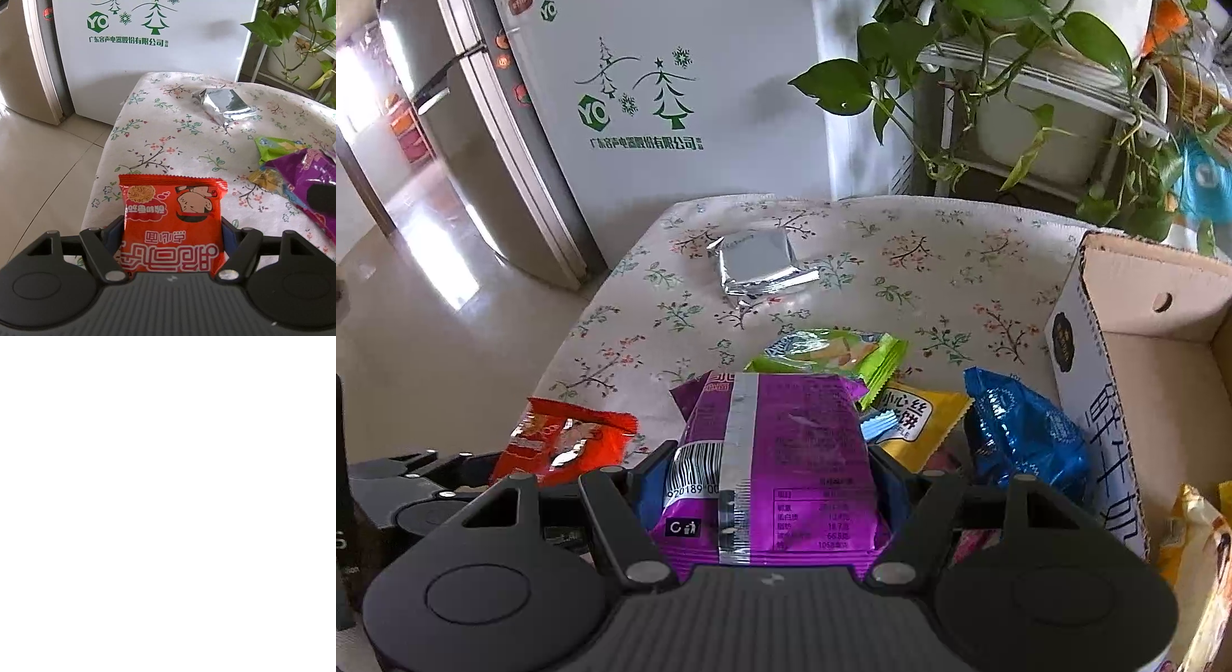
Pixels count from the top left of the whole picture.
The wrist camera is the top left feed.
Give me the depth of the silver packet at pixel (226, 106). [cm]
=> 26.0 cm.
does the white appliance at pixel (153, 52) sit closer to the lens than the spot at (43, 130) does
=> Yes.
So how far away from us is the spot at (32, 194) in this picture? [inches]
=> 19.3 in.
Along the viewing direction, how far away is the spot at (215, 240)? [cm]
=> 11.8 cm.
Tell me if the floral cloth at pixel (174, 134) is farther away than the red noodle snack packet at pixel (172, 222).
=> Yes.
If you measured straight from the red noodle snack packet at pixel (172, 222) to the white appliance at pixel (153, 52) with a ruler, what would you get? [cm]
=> 38.4 cm.
